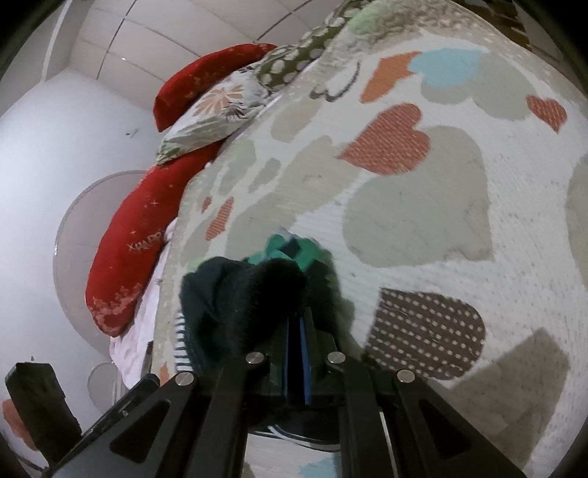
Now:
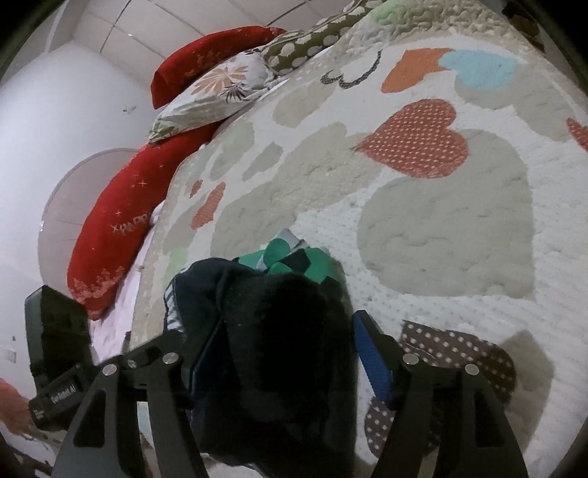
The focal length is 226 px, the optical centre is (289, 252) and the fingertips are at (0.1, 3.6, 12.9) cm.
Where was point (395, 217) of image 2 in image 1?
[372, 209]
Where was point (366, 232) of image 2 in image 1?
[349, 224]
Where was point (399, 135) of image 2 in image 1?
[373, 140]
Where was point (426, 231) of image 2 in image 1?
[397, 216]
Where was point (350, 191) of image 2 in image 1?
[336, 193]
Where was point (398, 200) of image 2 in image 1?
[373, 195]
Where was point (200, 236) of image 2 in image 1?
[214, 245]
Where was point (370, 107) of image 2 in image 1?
[351, 118]
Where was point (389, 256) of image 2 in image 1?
[368, 240]
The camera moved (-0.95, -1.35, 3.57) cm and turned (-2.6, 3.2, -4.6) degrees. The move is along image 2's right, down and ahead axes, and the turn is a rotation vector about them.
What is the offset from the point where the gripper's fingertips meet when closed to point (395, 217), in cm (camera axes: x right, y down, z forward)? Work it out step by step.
In image 1: (372, 209)
Lens distortion: too large to triangulate
Estimated depth: about 12.6 cm
Right of the camera: about 6.5 cm
Down from the camera: about -2.2 cm
From the fingertips = (right, down, depth) - fingertips = (6.5, -2.2, 12.6) - (0.1, 3.6, 12.9) = (6.4, -5.8, -0.3) cm
Would closing now pinch that exact spot? no
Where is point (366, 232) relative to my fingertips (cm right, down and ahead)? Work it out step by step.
In image 1: (349, 224)
Lens distortion: small
With the camera's turn undone = (349, 224) rotated by (2.6, -3.2, 4.6) degrees = (338, 218)
Disparity in x = 338 - 366 = -28 px
Pixels from centre = 338 - 289 = 49 px
Depth = (focal length * move right - pixels from centre * move ahead) / disparity = (226 * (-0.95) - 49 * 3.57) / (-28) = (-214.7 - 174.93) / (-28) = -389.63 / (-28) = 13.9 cm
Right of the camera: about 5.0 cm
Down from the camera: about -1.3 cm
From the fingertips = (right, down, depth) - fingertips = (5.0, -1.3, 13.9) - (0.1, 3.6, 12.9) = (4.9, -4.9, 1.0) cm
Would closing now pinch that exact spot? no
